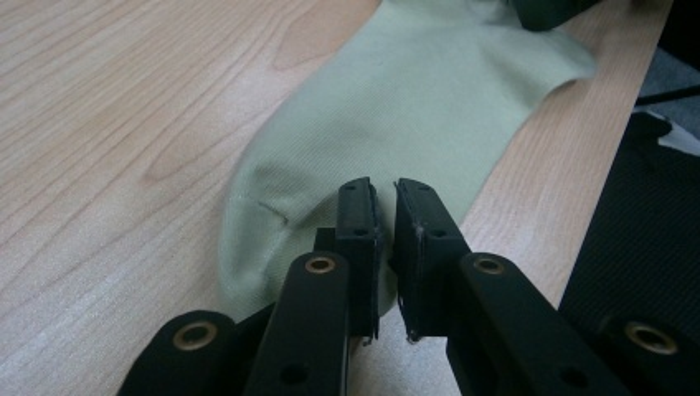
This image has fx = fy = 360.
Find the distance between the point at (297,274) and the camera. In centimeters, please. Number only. 7
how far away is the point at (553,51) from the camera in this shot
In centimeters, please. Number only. 15
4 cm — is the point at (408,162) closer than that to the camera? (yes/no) No
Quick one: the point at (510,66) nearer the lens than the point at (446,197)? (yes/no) No
